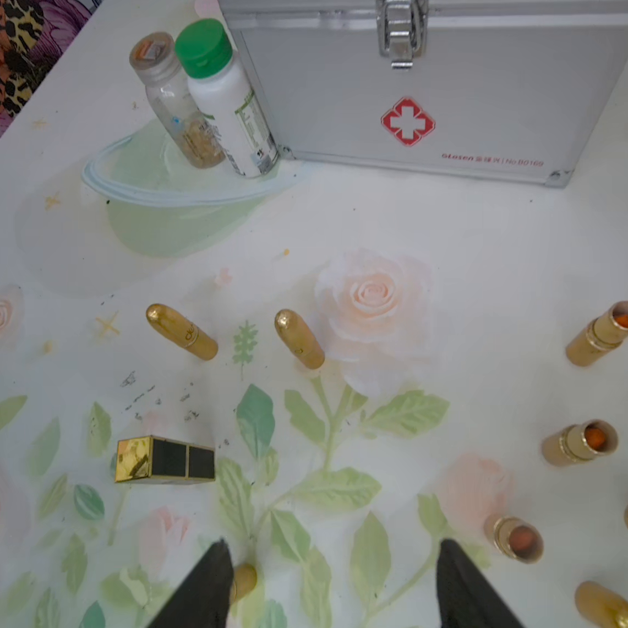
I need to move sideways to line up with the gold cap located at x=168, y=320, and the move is 11 cm to the left.
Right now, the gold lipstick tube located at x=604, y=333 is 20 cm from the gripper tips.
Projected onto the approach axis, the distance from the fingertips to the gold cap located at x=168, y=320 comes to 17 cm.
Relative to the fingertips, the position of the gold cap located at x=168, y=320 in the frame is higher.
